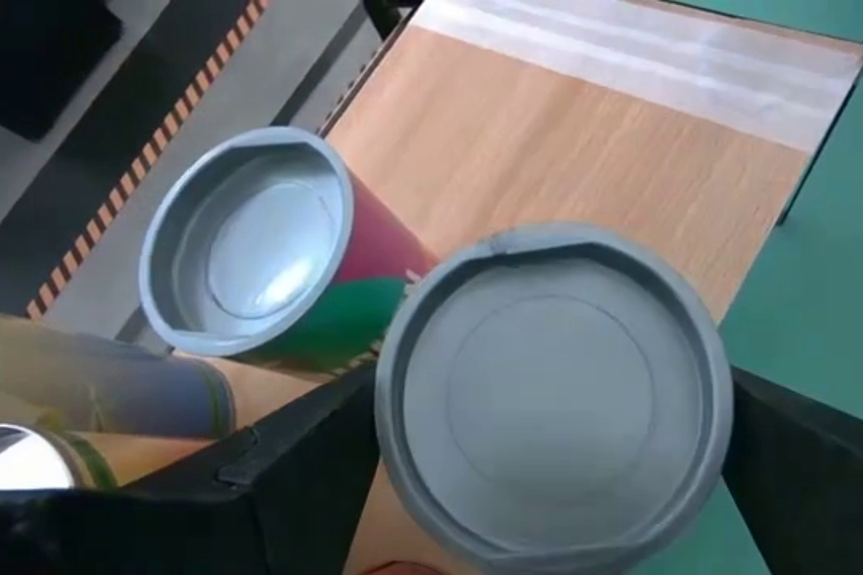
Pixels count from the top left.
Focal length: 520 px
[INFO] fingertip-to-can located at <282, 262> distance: 7.7cm
